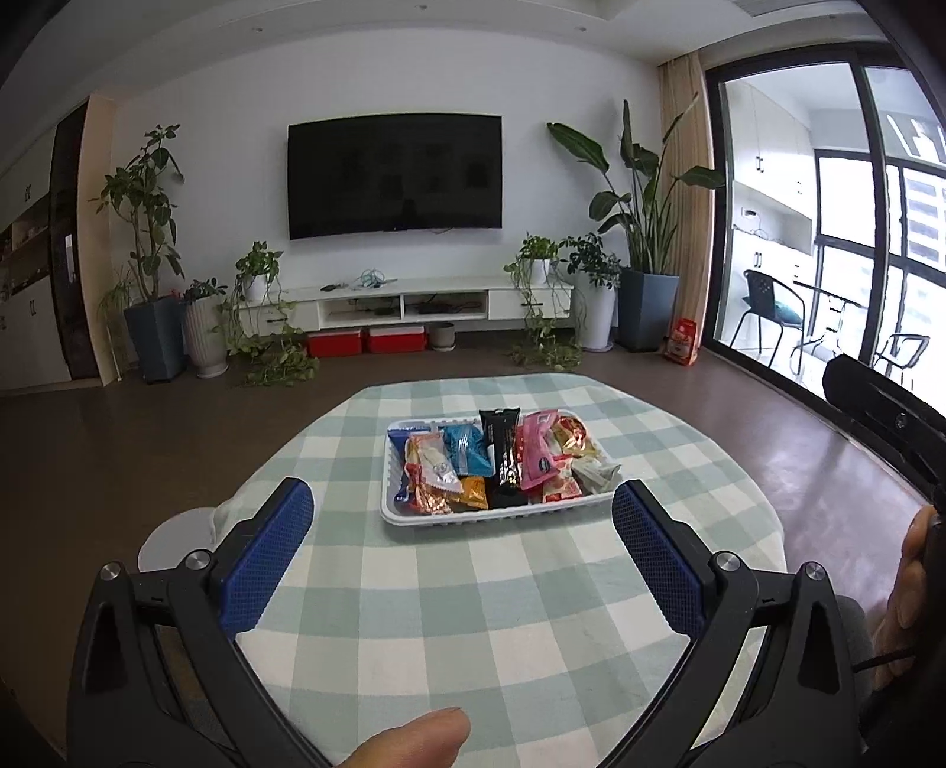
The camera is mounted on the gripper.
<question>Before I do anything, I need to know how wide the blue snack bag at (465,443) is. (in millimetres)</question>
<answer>47 millimetres</answer>
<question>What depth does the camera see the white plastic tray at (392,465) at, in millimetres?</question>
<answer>427 millimetres</answer>
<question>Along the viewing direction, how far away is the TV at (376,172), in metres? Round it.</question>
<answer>1.93 metres</answer>
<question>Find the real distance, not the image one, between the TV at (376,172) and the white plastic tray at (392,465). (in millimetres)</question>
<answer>2079 millimetres</answer>
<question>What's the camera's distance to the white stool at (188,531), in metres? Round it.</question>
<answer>0.49 metres</answer>
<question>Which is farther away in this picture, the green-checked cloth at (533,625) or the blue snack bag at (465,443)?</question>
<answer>The blue snack bag</answer>
